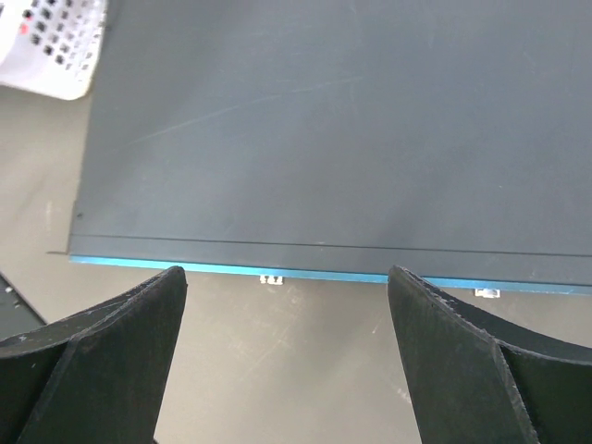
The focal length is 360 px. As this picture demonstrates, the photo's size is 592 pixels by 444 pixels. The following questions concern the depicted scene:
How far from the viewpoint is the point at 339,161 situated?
0.758ft

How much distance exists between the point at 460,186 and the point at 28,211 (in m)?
0.368

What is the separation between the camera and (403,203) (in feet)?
0.717

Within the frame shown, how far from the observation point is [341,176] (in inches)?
9.03

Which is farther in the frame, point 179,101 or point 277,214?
point 179,101

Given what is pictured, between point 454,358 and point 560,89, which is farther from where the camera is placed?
point 560,89

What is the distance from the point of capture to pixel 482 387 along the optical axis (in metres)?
0.076

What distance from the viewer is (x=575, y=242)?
0.638 feet

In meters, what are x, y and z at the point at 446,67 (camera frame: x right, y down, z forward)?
(0.094, -0.098, 0.225)

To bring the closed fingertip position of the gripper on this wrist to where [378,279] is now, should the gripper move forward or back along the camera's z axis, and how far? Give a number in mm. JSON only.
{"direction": "forward", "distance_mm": 67}

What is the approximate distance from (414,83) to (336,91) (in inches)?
1.96

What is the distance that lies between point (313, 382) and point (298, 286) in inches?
2.68

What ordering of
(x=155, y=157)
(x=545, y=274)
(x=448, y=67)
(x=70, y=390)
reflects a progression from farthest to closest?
(x=155, y=157)
(x=448, y=67)
(x=545, y=274)
(x=70, y=390)

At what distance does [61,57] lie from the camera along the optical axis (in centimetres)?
28.7

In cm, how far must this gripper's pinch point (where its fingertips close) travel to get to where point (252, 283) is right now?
13.3

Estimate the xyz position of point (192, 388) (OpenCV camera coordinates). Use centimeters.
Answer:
(-7.8, 12.4, 27.3)

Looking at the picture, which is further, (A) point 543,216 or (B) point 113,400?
(A) point 543,216

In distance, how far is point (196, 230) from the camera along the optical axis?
0.246m

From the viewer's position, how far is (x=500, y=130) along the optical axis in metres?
0.212

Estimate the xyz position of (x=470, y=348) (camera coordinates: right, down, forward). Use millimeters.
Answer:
(40, 28, 81)

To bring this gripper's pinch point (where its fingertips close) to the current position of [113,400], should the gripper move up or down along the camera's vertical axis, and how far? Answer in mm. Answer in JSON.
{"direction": "down", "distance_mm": 23}

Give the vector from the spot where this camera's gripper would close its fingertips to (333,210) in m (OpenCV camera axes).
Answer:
(0.027, -0.029, 0.078)

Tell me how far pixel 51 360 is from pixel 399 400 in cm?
22.8

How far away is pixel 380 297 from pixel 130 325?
18.9 centimetres

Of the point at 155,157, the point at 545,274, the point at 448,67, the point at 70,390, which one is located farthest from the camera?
the point at 155,157

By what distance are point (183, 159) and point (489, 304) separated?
0.231 meters

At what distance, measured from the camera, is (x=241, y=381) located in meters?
0.266
